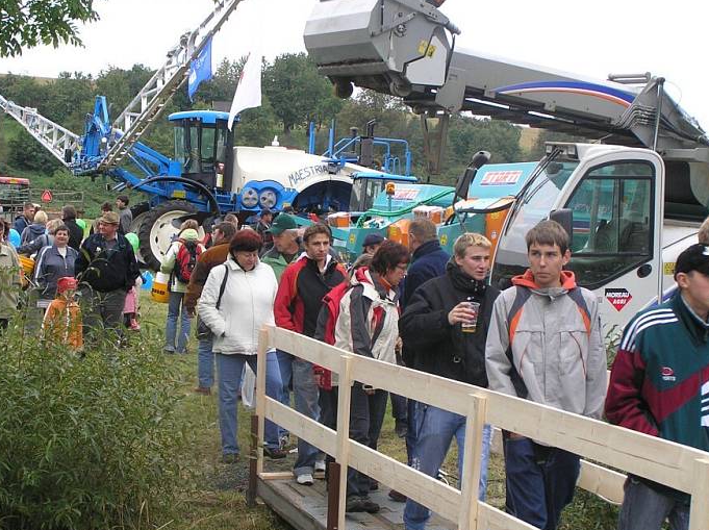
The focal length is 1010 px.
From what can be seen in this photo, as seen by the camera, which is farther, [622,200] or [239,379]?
[622,200]

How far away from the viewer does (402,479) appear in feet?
16.1

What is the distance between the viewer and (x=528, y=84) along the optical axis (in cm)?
1137

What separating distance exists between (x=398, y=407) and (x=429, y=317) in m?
3.52

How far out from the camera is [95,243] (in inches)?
377

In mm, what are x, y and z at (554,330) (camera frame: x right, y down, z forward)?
(855, 281, 4300)

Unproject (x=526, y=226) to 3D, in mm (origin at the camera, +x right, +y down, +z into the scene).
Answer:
(1698, -381, 9945)

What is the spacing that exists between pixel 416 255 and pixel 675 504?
12.0 feet

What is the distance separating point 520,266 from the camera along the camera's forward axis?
9856mm

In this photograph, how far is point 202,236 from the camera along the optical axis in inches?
872

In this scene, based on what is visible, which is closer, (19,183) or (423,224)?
(423,224)

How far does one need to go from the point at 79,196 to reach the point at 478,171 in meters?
39.1

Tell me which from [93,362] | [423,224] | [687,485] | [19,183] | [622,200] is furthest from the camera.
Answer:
[19,183]

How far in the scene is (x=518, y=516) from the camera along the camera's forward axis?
4309 millimetres

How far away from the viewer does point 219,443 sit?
7987mm

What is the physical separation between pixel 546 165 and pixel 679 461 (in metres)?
7.03

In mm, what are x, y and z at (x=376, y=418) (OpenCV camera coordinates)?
(136, 952, 6249)

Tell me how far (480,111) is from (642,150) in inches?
92.3

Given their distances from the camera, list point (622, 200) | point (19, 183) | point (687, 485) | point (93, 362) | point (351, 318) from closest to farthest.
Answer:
point (687, 485) < point (93, 362) < point (351, 318) < point (622, 200) < point (19, 183)

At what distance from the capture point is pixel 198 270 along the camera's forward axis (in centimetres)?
936

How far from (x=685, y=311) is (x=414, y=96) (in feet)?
25.2

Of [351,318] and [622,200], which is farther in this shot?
[622,200]

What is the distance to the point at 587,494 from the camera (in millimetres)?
5392
